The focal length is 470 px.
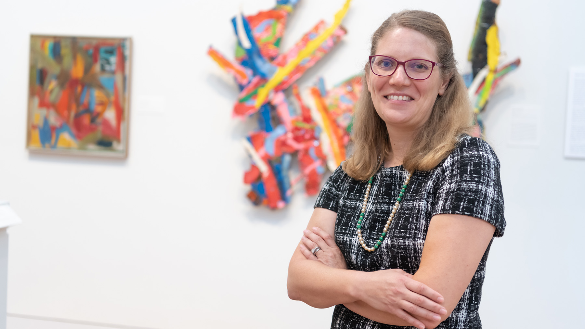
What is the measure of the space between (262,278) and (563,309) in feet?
5.35

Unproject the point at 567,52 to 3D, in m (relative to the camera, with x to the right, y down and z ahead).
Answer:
(1.46, -0.59, 2.47)

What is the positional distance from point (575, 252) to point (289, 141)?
1.64 meters

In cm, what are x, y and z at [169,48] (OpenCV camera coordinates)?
(-73, -69, 277)

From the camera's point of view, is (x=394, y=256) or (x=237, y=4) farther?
(x=237, y=4)

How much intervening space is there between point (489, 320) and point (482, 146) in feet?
5.98

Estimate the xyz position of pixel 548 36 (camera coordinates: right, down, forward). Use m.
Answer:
(1.36, -0.68, 2.48)

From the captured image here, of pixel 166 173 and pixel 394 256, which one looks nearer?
pixel 394 256

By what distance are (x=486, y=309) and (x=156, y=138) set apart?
2.10 metres

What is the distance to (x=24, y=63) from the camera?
114 inches

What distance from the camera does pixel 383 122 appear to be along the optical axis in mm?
1384

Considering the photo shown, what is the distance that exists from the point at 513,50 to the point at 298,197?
141 centimetres

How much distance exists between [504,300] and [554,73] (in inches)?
49.0

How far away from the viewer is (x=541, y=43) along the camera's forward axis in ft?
8.14

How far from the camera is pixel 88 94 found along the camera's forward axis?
2.80 metres

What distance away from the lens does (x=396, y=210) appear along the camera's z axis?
1165 mm

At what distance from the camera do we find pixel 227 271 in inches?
108

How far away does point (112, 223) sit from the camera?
284 cm

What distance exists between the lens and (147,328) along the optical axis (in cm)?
281

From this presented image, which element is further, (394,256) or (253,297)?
(253,297)

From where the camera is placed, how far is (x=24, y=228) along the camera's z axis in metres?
2.91
